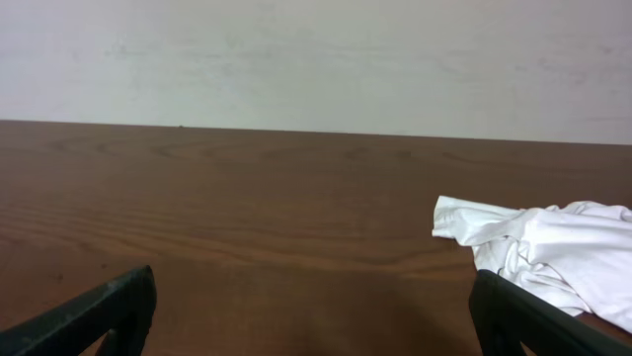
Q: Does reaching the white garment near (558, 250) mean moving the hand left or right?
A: right
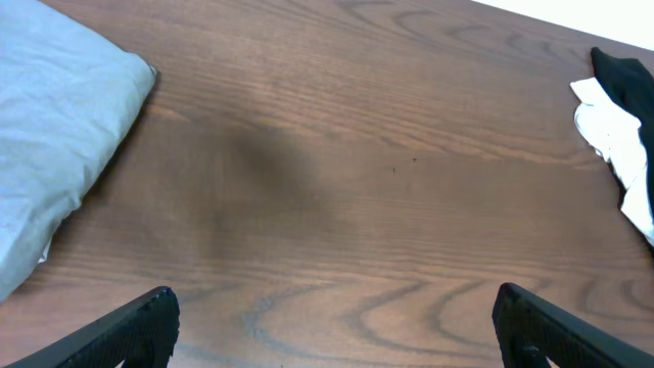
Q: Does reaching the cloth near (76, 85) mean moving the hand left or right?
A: left
